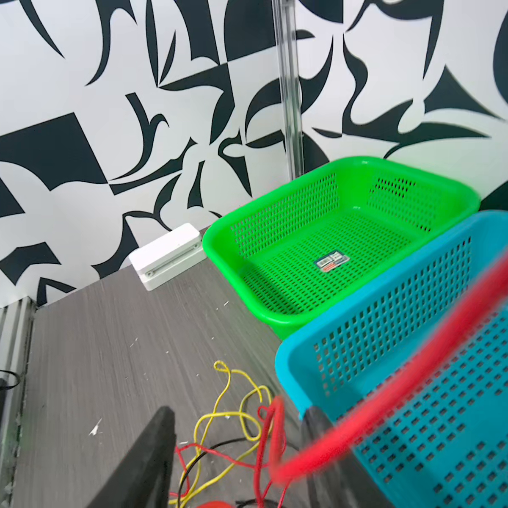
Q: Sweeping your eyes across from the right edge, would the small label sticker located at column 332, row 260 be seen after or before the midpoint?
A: before
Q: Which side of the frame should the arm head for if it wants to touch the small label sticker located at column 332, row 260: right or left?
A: right
